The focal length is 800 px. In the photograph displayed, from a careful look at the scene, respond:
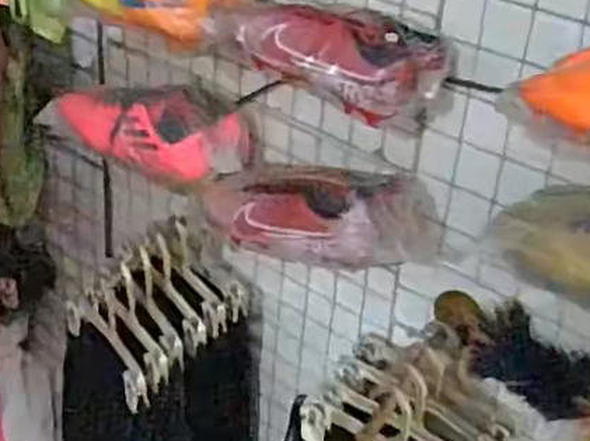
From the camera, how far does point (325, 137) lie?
107.1cm

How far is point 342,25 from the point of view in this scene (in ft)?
2.803

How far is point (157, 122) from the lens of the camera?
3.478 ft

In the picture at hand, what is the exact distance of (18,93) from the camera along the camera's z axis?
49.28 inches

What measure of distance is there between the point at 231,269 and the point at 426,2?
579 millimetres

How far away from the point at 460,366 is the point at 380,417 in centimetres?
11.2

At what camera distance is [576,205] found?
0.708m

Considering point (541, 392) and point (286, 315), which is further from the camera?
point (286, 315)

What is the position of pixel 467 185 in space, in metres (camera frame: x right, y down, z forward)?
(0.210, -0.043, 0.963)

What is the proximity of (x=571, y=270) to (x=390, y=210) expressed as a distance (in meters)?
0.254

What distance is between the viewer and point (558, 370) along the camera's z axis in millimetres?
877

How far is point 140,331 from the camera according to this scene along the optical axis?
3.834ft

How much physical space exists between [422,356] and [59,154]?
0.884 m

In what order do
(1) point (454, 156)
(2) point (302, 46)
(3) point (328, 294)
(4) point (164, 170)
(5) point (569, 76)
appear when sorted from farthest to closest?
(3) point (328, 294) → (4) point (164, 170) → (1) point (454, 156) → (2) point (302, 46) → (5) point (569, 76)

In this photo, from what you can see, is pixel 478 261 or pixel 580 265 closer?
pixel 580 265

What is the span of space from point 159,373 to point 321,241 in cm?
32.9

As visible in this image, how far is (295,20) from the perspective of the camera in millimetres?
871

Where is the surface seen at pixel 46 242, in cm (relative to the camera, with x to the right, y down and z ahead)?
(-49.6, 4.3, 164.9)

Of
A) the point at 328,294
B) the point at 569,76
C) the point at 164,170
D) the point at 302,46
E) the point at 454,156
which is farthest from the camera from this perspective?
the point at 328,294

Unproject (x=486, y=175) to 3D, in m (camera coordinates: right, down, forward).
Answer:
(0.228, -0.054, 0.940)

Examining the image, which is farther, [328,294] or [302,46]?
[328,294]

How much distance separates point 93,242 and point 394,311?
705 mm

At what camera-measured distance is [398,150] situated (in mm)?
1007
